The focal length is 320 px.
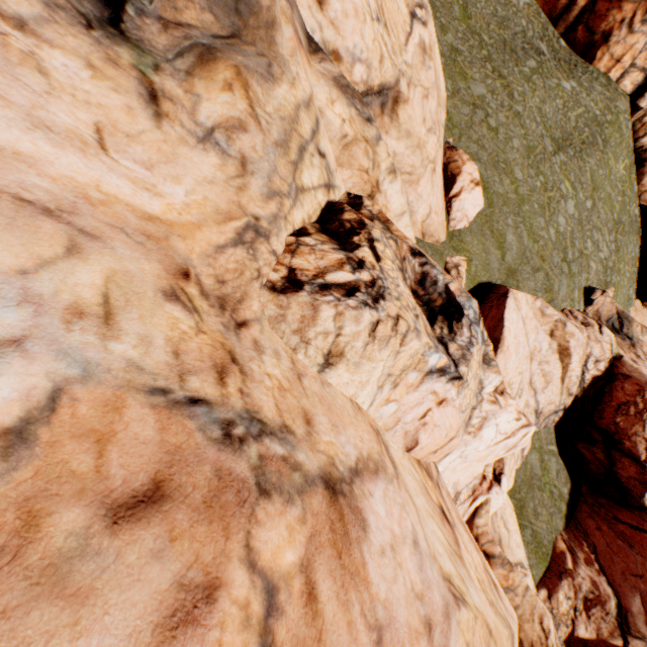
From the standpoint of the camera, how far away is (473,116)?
645 inches

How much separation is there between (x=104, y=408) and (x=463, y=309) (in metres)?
6.60

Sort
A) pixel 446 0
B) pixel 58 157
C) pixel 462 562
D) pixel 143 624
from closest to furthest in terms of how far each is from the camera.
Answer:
pixel 143 624 → pixel 58 157 → pixel 462 562 → pixel 446 0

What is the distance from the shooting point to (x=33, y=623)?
138 centimetres

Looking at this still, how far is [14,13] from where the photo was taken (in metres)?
3.83

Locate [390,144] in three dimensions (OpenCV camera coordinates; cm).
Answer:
(220, -588, 1060)

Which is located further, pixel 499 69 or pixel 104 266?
pixel 499 69

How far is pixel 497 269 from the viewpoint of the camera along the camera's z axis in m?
14.3

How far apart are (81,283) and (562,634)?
17.9 metres

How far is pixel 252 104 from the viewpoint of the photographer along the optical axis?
5.32 metres

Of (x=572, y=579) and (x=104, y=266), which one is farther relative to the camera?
(x=572, y=579)

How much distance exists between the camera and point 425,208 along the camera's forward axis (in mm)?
11664

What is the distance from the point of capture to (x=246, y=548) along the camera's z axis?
210cm

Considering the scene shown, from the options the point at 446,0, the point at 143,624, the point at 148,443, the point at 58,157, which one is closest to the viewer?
the point at 143,624

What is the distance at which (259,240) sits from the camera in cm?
499

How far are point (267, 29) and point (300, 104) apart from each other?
4.59ft

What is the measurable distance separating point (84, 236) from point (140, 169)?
161cm

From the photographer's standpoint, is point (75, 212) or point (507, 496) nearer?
point (75, 212)

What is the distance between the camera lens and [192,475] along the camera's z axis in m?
2.22

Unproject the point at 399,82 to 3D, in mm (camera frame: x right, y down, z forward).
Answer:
(2415, -7628, 10234)

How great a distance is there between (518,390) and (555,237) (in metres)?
9.98

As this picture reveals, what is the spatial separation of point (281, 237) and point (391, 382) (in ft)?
9.71

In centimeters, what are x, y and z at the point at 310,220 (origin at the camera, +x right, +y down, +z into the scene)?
(-25, -205, 647)
